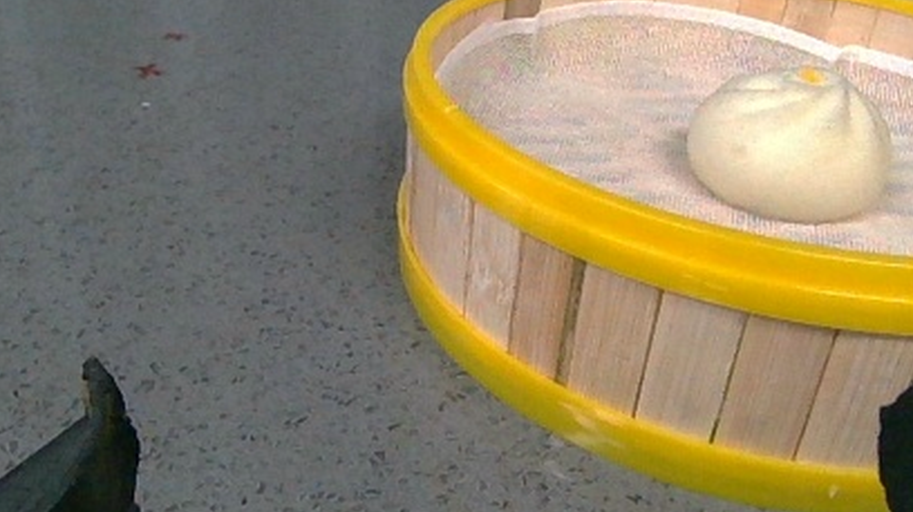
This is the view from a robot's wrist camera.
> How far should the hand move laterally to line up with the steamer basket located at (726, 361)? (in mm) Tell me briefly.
About 56 mm to the right.
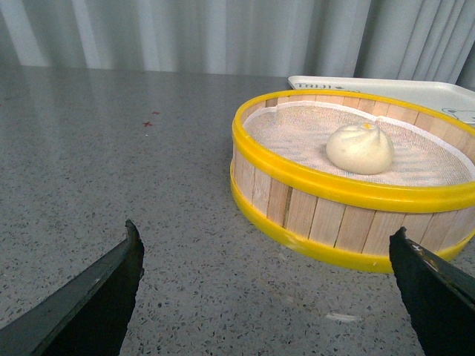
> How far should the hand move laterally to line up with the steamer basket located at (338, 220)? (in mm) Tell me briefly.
About 56 mm to the right.
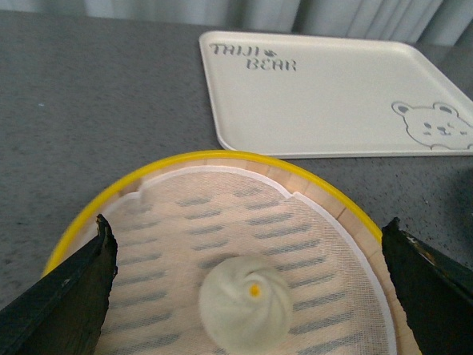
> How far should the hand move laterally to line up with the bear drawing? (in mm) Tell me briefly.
About 293 mm to the right.
